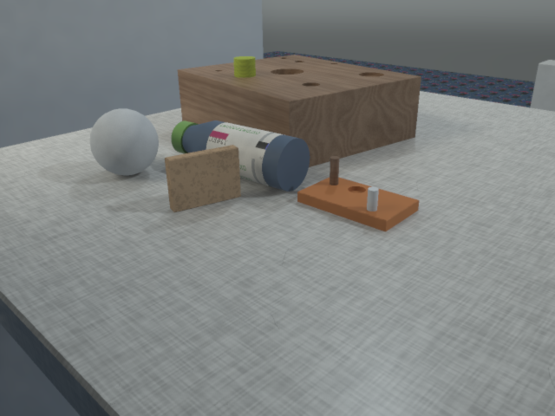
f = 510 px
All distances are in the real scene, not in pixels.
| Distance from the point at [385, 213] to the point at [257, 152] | 11.1 centimeters |
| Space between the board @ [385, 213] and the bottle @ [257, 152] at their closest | 1.6 centimeters |
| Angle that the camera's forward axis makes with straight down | 65 deg |
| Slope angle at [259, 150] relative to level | 53 deg |
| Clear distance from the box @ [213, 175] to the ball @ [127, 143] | 6.4 centimeters |
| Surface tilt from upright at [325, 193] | 90 deg |
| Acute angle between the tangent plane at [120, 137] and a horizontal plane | 65 deg |
